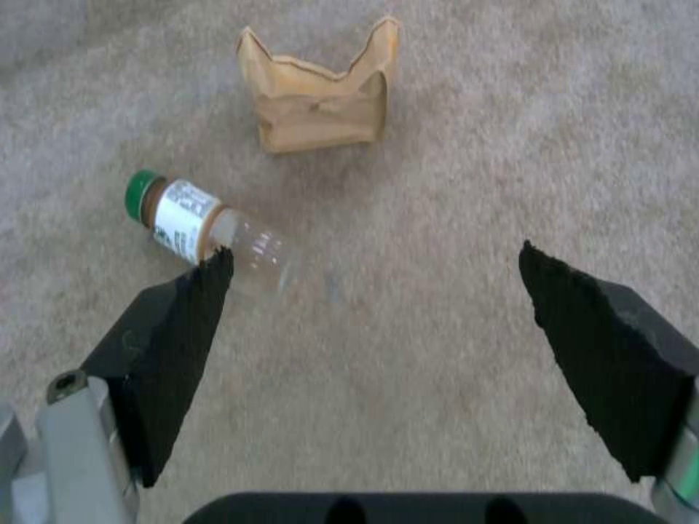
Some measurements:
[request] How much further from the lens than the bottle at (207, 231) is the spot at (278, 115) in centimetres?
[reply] 4.8 centimeters
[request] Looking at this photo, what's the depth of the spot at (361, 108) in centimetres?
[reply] 36.9 centimeters
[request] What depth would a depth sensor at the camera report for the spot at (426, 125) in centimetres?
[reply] 42.7 centimeters
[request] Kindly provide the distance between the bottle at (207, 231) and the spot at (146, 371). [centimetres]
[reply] 25.0 centimeters
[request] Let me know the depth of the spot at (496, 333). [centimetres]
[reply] 34.7 centimeters
